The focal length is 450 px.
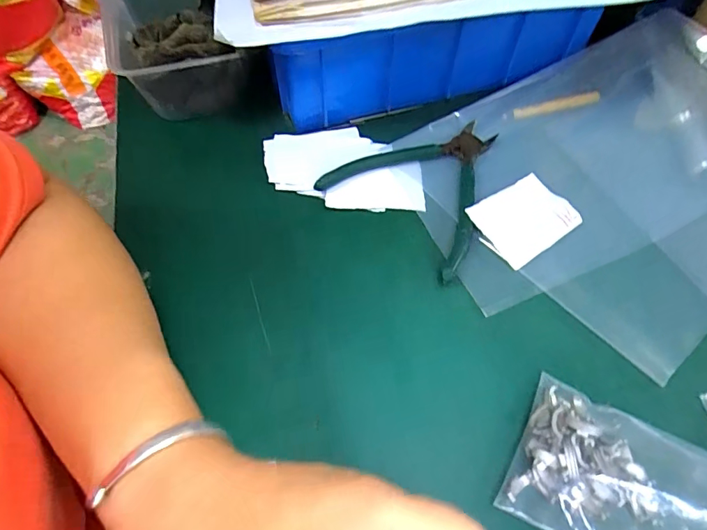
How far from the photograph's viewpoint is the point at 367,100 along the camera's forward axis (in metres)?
0.378

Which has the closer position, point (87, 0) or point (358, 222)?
point (358, 222)

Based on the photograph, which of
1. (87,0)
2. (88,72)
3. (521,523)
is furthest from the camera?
(87,0)

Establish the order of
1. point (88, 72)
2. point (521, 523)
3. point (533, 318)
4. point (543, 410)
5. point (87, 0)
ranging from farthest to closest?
point (87, 0) → point (88, 72) → point (533, 318) → point (543, 410) → point (521, 523)

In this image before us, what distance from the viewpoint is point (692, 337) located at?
0.921 ft

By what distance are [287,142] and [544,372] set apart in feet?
0.828

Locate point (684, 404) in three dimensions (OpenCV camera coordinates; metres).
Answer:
(0.190, 0.080, 0.260)

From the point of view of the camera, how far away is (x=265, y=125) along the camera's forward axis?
397 mm

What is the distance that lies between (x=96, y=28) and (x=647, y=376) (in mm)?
2032

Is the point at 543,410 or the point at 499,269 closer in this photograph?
the point at 543,410

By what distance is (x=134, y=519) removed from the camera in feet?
0.453

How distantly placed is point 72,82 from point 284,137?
1646 millimetres

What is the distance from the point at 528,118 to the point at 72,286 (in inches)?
13.74

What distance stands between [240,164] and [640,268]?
33.4cm

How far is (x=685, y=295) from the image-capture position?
0.969 ft

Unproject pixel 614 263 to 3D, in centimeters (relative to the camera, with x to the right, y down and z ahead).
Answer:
(17.8, -0.1, 31.0)

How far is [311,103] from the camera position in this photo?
373 millimetres

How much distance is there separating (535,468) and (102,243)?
25.1 centimetres

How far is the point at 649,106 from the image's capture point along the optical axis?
365 millimetres

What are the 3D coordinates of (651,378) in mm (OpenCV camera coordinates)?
(177, 67, 269)

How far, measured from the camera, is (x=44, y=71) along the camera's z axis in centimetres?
157.7

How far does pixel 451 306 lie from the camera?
0.960 ft
